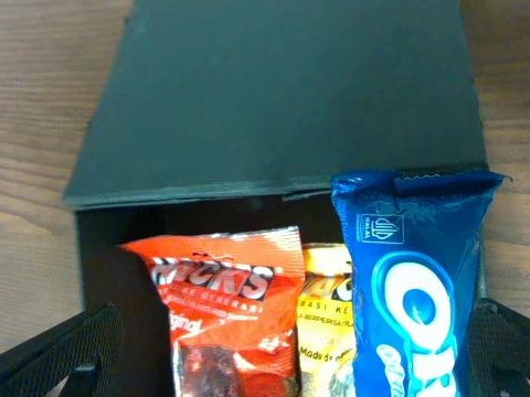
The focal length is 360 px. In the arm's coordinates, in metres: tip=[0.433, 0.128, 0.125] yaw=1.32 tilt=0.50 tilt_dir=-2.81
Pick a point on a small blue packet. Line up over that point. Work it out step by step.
Small blue packet: at (411, 218)
Where the gripper would land: (342, 265)
Offset right in the image ≈ 0.031 m
Offset up in the image ≈ 0.027 m
Image right, in the arm's axes = (cos(yaw), sin(yaw)) = (cos(1.32), sin(1.32)) = (0.248, 0.969)
Image up, in the arm's axes = (-sin(yaw), cos(yaw)) = (-0.969, 0.248)
Move = offset right × image right + offset up × image up = 0.031 × (0.248, 0.969) + 0.027 × (-0.969, 0.248) = (-0.018, 0.037) m
Goal = tip + move = (0.433, 0.128) + (-0.018, 0.037) = (0.415, 0.165) m
Length of the move = √((-0.018)² + 0.037²) = 0.041 m
Lined up to begin with (within 0.02 m)? 0.041 ≥ 0.02, so no
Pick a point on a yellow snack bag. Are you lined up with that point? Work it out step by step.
Yellow snack bag: at (325, 319)
Where the gripper would land: (342, 265)
Offset right in the image ≈ -0.007 m
Offset up in the image ≈ -0.026 m
Image right, in the arm's axes = (cos(yaw), sin(yaw)) = (cos(1.32), sin(1.32)) = (0.248, 0.969)
Image up, in the arm's axes = (-sin(yaw), cos(yaw)) = (-0.969, 0.248)
Move = offset right × image right + offset up × image up = -0.007 × (0.248, 0.969) + (-0.026) × (-0.969, 0.248) = (0.023, -0.013) m
Goal = tip + move = (0.433, 0.128) + (0.023, -0.013) = (0.456, 0.115) m
Length of the move = √(0.023² + (-0.013)²) = 0.026 m
Lined up (within 0.02 m)? 0.026 ≥ 0.02, so no
